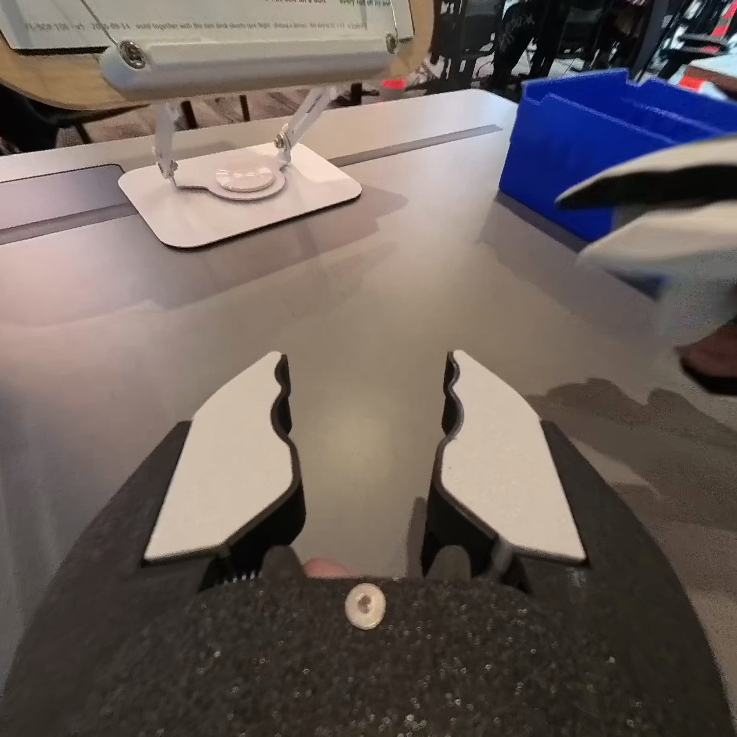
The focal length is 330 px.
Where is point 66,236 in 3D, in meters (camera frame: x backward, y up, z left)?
(-0.301, 0.118, 0.270)

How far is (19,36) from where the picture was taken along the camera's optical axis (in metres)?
0.17

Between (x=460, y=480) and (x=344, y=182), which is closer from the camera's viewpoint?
(x=460, y=480)

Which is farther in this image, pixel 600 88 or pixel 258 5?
pixel 600 88

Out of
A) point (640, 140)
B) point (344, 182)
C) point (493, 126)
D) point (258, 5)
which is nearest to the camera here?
point (258, 5)

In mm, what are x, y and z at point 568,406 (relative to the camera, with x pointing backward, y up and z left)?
(-230, -27, -141)

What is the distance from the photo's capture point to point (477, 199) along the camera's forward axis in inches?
15.96

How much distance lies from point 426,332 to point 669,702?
0.23 meters

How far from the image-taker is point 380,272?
1.001 ft

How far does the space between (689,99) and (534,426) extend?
56.0 centimetres

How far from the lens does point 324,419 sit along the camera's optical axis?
0.21m

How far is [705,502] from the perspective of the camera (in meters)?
0.20

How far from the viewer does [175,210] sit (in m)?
0.33

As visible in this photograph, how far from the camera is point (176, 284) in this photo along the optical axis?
0.28 metres

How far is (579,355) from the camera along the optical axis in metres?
0.26

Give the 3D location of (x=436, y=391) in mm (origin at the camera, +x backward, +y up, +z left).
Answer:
(-230, -17, -48)

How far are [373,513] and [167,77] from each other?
280 mm

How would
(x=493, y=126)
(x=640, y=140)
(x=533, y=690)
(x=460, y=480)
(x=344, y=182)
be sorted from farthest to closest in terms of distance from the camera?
(x=493, y=126), (x=344, y=182), (x=640, y=140), (x=460, y=480), (x=533, y=690)

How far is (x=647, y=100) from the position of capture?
0.42 m

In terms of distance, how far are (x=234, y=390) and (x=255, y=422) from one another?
18 millimetres

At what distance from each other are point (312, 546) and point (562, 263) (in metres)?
0.34

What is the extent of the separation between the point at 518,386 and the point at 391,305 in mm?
119

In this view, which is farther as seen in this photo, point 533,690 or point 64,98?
point 64,98
